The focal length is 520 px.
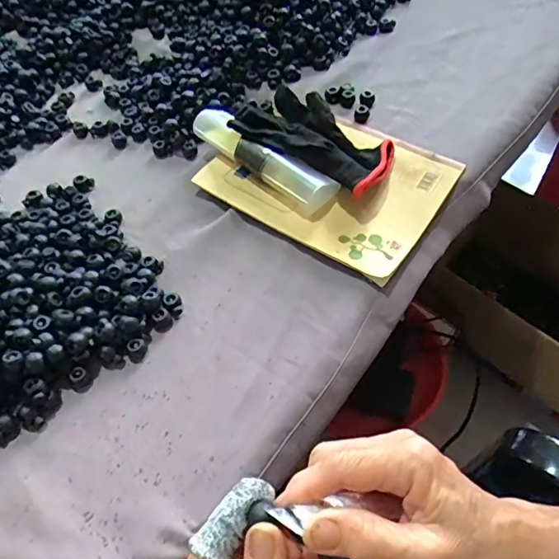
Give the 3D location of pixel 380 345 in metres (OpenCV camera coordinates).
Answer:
(0.080, 0.052, 0.414)

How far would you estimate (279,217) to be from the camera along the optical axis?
46.1cm

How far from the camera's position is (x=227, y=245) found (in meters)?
0.462

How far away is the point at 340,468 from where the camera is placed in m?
0.253

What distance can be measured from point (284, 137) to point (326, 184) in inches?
2.49

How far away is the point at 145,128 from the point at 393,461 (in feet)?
1.451

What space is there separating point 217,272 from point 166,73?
27.7 cm

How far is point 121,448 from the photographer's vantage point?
364 millimetres

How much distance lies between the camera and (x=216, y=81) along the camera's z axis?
56.3 centimetres

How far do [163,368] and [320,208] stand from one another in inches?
7.34

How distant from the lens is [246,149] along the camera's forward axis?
18.89 inches

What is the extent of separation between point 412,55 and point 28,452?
1.739 ft

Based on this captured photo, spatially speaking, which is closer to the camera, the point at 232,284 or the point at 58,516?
the point at 58,516

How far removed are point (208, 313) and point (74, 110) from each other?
0.339 m

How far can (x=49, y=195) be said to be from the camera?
0.501 meters

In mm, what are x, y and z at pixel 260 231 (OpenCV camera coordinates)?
(-17, -43, 466)

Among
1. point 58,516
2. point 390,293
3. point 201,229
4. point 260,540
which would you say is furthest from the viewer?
point 201,229

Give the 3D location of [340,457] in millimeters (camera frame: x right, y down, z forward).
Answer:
(30, 87, 257)

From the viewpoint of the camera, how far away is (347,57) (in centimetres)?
58.7

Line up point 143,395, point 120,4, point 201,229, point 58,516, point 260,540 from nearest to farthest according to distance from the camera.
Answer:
point 260,540 < point 58,516 < point 143,395 < point 201,229 < point 120,4

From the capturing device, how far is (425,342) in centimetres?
78.5

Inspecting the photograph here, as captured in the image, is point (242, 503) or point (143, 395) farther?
point (143, 395)

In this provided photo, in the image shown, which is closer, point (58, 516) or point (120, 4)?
point (58, 516)
